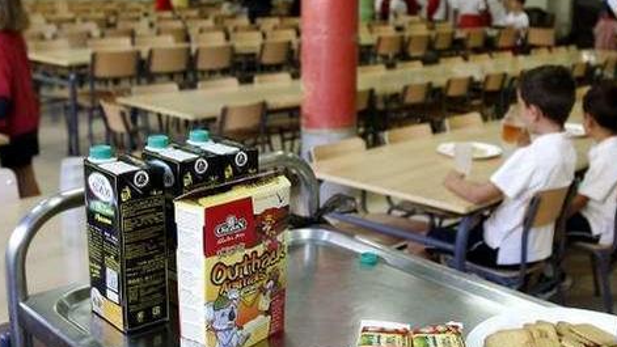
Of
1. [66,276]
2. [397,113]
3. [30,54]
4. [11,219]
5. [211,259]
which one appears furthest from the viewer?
[30,54]

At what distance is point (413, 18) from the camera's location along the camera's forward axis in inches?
474

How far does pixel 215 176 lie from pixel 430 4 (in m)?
12.3

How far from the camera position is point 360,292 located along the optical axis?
52.6 inches

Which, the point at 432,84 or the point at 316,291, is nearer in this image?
the point at 316,291

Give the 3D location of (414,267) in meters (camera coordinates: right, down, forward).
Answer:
(0.19, 0.17, 1.42)

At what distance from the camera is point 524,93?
9.53 feet

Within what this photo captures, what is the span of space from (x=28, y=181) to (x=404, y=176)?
1.96m

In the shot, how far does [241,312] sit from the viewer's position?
1118mm

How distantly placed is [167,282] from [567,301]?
2811 millimetres

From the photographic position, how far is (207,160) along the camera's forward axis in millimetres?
1197

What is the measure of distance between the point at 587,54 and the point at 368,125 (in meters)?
3.23

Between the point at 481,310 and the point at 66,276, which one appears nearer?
the point at 481,310

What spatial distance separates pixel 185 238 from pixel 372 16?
499 inches

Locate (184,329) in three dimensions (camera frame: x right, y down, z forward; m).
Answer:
(-0.17, 0.21, 1.10)

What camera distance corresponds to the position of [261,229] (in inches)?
44.7

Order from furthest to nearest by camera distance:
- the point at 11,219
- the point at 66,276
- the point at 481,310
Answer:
the point at 11,219 > the point at 66,276 > the point at 481,310

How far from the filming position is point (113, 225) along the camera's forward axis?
1.13 meters

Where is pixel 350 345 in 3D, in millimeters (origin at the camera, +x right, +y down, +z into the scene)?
(60, 247, 1161)

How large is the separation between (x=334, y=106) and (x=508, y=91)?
7.97ft

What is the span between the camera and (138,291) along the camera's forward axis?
1157 mm

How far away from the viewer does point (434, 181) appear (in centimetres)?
314

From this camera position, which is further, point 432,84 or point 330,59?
point 432,84
